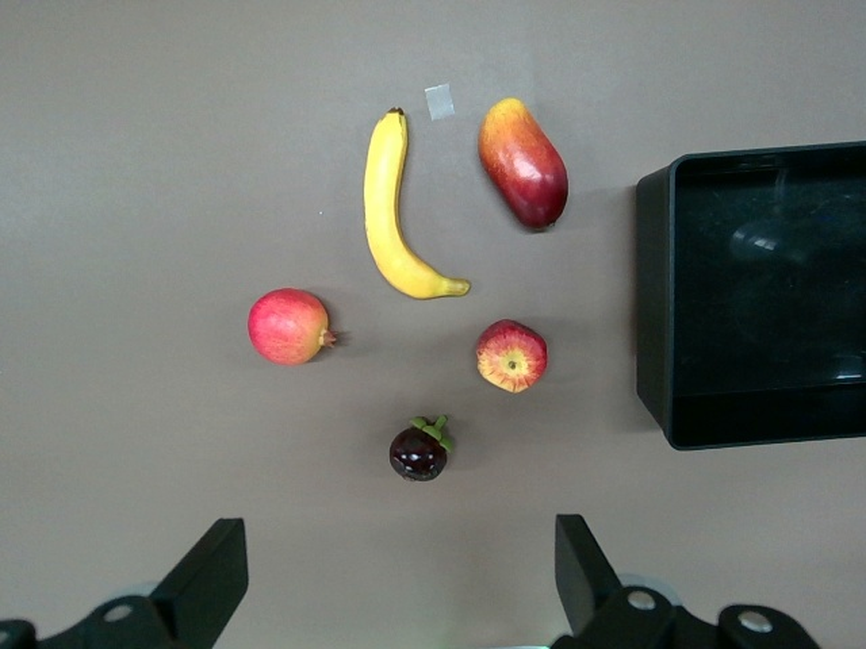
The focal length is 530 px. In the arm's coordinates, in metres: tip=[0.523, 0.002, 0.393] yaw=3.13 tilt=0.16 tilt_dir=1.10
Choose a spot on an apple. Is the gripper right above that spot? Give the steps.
Apple: pixel (509, 350)
Going straight down, the gripper lands at: (454, 301)
Error right in the picture ≈ 0.055 m
Error up in the picture ≈ -0.038 m
Picture right, in the arm's axes = (cos(yaw), sin(yaw)) = (cos(3.13), sin(3.13)) = (-1.000, 0.012)
Picture up, in the arm's axes = (-sin(yaw), cos(yaw)) = (-0.012, -1.000)
Move = error right × picture right + error up × picture up = 0.055 × (-1.000, 0.012) + (-0.038) × (-0.012, -1.000) = (-0.055, 0.039) m
Target = tip + move = (0.523, 0.002) + (-0.055, 0.039) = (0.468, 0.041) m
Distance to move = √((-0.055)² + 0.039²) = 0.067 m
Lined up (within 0.02 m)? 0.067 ≥ 0.02, so no
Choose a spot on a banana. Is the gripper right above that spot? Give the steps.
Banana: pixel (401, 267)
Going straight down, the gripper lands at: (454, 301)
Error right in the picture ≈ -0.052 m
Error up in the picture ≈ 0.039 m
Picture right, in the arm's axes = (cos(yaw), sin(yaw)) = (cos(3.13), sin(3.13)) = (-1.000, 0.012)
Picture up, in the arm's axes = (-sin(yaw), cos(yaw)) = (-0.012, -1.000)
Move = error right × picture right + error up × picture up = -0.052 × (-1.000, 0.012) + 0.039 × (-0.012, -1.000) = (0.052, -0.040) m
Target = tip + move = (0.523, 0.002) + (0.052, -0.040) = (0.575, -0.038) m
Distance to move = √(0.052² + (-0.040)²) = 0.066 m
Lined up (within 0.02 m)? 0.066 ≥ 0.02, so no
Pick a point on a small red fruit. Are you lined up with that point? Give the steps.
Small red fruit: pixel (287, 323)
Going straight down, the gripper lands at: (454, 301)
Error right in the picture ≈ -0.160 m
Error up in the picture ≈ -0.011 m
Picture right, in the arm's axes = (cos(yaw), sin(yaw)) = (cos(3.13), sin(3.13)) = (-1.000, 0.012)
Picture up, in the arm's axes = (-sin(yaw), cos(yaw)) = (-0.012, -1.000)
Move = error right × picture right + error up × picture up = -0.160 × (-1.000, 0.012) + (-0.011) × (-0.012, -1.000) = (0.160, 0.009) m
Target = tip + move = (0.523, 0.002) + (0.160, 0.009) = (0.683, 0.011) m
Distance to move = √(0.160² + 0.009²) = 0.160 m
Lined up (within 0.02 m)? 0.160 ≥ 0.02, so no
